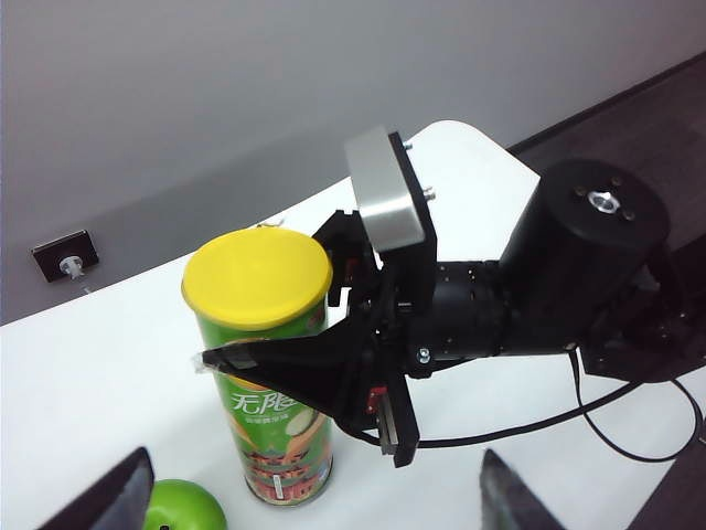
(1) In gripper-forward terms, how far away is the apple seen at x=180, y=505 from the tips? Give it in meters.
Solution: about 0.134 m
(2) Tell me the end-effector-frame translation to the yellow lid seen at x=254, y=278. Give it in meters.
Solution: left by 0.044 m, then down by 0.042 m, then forward by 0.142 m
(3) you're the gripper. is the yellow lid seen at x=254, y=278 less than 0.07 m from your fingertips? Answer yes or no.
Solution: no
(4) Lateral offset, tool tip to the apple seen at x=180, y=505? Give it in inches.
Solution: left by 4.1 in
